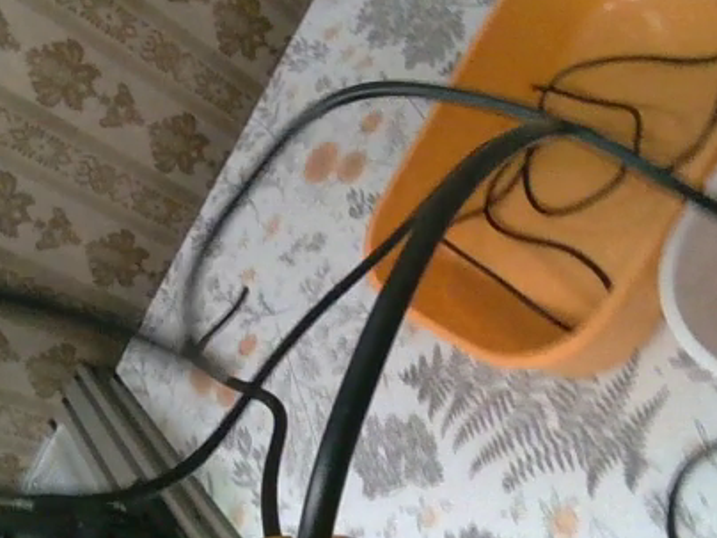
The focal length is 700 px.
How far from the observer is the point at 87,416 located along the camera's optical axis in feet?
2.257

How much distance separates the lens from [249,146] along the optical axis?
66.9cm

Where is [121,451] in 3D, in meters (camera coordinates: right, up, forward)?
(-0.221, -0.170, 0.622)

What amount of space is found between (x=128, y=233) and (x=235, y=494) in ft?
1.157

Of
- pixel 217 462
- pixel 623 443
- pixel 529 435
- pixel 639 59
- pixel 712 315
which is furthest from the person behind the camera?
pixel 217 462

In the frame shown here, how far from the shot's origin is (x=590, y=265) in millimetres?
377

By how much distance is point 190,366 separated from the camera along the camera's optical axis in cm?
59.6

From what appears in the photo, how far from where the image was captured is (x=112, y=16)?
66.1 centimetres

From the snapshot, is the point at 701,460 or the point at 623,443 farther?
the point at 623,443

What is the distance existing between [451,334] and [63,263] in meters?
0.506

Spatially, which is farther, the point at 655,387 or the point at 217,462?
the point at 217,462

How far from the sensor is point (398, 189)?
41.2cm

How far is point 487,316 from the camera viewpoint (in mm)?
407

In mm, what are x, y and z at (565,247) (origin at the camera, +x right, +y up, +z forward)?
(112, 11, 391)

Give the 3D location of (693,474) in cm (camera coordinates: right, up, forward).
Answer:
(14.6, -9.0, 30.9)

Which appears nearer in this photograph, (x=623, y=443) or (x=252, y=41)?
(x=623, y=443)

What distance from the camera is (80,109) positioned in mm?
668

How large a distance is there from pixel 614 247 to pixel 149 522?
40.2 cm

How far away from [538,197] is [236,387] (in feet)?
0.866

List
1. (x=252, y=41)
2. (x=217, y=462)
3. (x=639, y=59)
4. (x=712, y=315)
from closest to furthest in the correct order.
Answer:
1. (x=712, y=315)
2. (x=639, y=59)
3. (x=217, y=462)
4. (x=252, y=41)

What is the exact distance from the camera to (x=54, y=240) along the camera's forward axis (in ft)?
2.261

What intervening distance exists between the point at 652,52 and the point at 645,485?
23.6 cm

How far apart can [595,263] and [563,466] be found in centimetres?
10.7
